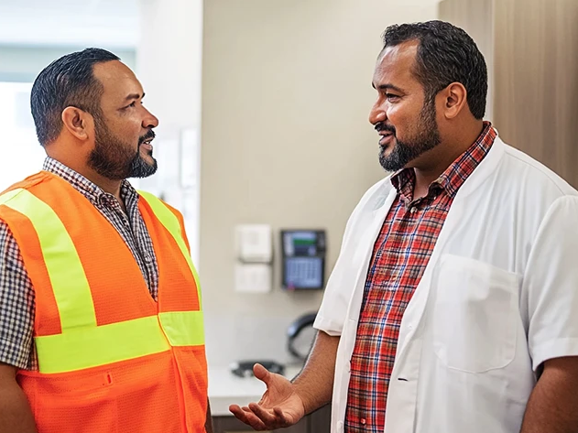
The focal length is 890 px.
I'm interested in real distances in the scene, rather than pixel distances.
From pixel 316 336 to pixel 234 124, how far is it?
137 cm

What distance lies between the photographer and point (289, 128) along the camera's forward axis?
11.0 feet

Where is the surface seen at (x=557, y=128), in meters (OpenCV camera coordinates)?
(0.96, -0.31, 3.17)

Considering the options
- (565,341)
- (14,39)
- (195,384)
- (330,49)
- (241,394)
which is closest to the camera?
(565,341)

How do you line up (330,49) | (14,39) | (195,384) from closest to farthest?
(195,384), (330,49), (14,39)

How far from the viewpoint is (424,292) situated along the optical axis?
171 centimetres

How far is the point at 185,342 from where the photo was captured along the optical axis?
1844 mm

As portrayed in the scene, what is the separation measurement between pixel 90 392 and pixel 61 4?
18.6 feet

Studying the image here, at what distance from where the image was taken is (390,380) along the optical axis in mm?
1722

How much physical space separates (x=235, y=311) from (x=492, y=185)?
1708 millimetres

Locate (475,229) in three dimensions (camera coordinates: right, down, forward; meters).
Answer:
(0.36, 0.02, 1.71)

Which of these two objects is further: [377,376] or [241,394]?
[241,394]

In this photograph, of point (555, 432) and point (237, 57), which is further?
point (237, 57)

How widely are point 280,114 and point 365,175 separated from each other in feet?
1.33

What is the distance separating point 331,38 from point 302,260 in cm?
85

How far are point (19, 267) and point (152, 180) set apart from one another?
318 centimetres

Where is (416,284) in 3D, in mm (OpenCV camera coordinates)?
(254, 135, 1767)

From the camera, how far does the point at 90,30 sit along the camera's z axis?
26.1 feet

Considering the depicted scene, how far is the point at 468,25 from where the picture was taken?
322 centimetres

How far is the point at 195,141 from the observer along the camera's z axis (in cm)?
337

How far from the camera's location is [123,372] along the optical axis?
5.58ft

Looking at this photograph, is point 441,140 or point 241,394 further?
point 241,394

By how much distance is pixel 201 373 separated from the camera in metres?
1.89
